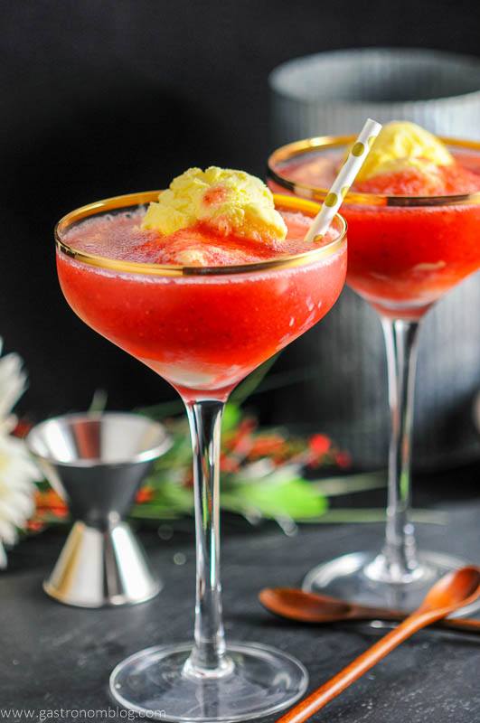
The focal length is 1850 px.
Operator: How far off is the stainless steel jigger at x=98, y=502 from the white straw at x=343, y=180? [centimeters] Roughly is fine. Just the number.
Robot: 18
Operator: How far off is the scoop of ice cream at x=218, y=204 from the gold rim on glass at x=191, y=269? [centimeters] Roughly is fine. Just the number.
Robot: 3
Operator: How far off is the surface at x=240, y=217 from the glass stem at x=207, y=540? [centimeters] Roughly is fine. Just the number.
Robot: 12
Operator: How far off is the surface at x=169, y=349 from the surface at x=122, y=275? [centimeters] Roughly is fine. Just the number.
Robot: 3
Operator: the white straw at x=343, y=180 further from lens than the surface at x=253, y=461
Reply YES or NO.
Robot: NO
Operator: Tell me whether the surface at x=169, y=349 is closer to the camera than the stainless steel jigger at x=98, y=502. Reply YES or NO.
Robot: YES
